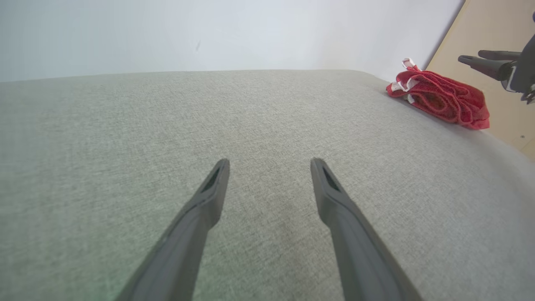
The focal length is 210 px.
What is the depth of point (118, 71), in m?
0.379
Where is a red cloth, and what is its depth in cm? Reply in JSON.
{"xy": [444, 97], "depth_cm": 29.0}
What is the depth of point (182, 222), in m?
0.069
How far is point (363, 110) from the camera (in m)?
0.268
